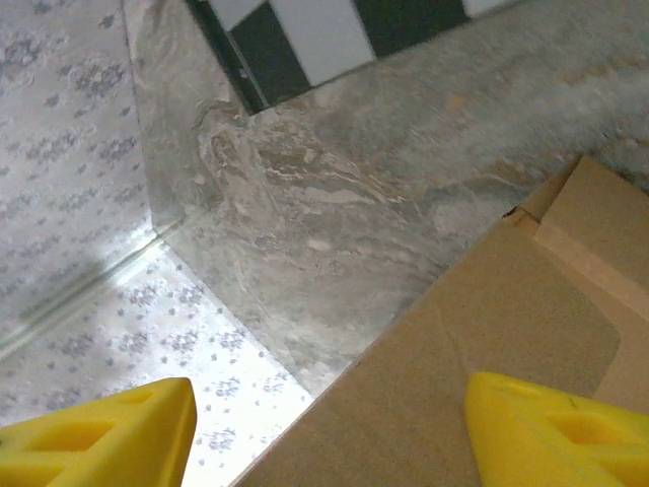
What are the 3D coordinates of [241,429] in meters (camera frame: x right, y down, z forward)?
(-0.151, 0.334, 0.709)

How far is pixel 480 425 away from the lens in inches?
3.39

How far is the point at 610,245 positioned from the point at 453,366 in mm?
72

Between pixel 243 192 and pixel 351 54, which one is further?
pixel 243 192

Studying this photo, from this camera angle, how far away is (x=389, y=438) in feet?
0.307

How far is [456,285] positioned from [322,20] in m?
0.113

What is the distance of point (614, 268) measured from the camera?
12.4 cm

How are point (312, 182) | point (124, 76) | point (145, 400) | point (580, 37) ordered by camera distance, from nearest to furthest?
1. point (145, 400)
2. point (580, 37)
3. point (312, 182)
4. point (124, 76)

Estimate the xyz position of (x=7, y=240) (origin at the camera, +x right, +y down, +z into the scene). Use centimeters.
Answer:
(-36.8, -0.3, 45.3)

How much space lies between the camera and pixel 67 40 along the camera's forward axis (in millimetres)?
314

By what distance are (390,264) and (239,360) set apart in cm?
53.8

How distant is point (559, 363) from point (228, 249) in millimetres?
462

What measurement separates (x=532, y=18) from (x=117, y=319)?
751 millimetres

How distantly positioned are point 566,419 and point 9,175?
0.474 meters

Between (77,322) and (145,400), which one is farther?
(77,322)

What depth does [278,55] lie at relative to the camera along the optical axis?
18.1 centimetres

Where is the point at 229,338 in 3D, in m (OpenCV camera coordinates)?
(-0.184, 0.181, 0.758)

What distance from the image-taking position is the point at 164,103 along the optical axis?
38.7cm

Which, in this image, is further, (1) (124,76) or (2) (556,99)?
(1) (124,76)

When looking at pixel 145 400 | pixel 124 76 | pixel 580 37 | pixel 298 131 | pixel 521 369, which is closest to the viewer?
pixel 145 400

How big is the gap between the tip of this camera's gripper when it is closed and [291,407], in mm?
715

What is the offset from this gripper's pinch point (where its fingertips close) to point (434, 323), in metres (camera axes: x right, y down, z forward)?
(0.029, -0.013, 0.018)

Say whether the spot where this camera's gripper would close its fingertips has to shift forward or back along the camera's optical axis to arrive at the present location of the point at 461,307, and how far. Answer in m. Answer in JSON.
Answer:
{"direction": "forward", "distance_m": 0.022}

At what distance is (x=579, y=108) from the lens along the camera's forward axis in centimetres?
15.0

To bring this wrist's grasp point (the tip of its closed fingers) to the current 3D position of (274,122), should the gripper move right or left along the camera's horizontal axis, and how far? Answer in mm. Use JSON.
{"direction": "left", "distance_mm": 38}

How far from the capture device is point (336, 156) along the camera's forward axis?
0.866 ft

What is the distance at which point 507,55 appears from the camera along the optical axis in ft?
0.509
